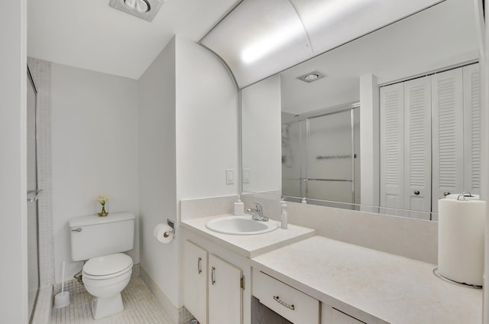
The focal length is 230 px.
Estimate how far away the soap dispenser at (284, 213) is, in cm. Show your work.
Endpoints: (284, 201), (284, 229)
Actual size ≈ 18.4 cm
Size in pixels = 229 - 201 = 28 px
Depth = focal length * actual size / size in pixels = 230 * 18.4 / 28 = 151.1 cm
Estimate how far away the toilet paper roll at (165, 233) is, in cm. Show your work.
Endpoints: (153, 233), (174, 233)
Actual size ≈ 16.2 cm
Size in pixels = 174 - 153 = 21 px
Depth = focal length * actual size / size in pixels = 230 * 16.2 / 21 = 177.4 cm
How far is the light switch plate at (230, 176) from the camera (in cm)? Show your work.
Endpoints: (230, 168), (230, 184)
Actual size ≈ 14.0 cm
Size in pixels = 184 - 168 = 16 px
Depth = focal length * actual size / size in pixels = 230 * 14.0 / 16 = 201.2 cm
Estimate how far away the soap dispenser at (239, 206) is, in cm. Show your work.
Endpoints: (239, 195), (239, 215)
Actual size ≈ 16.7 cm
Size in pixels = 215 - 195 = 20 px
Depth = focal length * actual size / size in pixels = 230 * 16.7 / 20 = 192.1 cm
